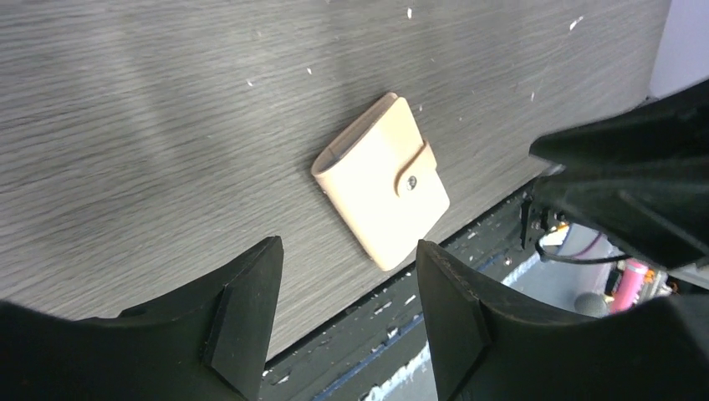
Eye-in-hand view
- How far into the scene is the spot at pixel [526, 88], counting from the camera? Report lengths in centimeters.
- Around 33.6 cm
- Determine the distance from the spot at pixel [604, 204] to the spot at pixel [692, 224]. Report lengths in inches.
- Around 1.6 in
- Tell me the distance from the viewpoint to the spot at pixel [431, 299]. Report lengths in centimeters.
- Around 11.8 cm
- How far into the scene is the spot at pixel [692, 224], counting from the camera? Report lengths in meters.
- Around 0.170 m
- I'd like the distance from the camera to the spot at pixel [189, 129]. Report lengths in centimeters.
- Around 16.6 cm
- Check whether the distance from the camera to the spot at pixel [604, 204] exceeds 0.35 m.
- No
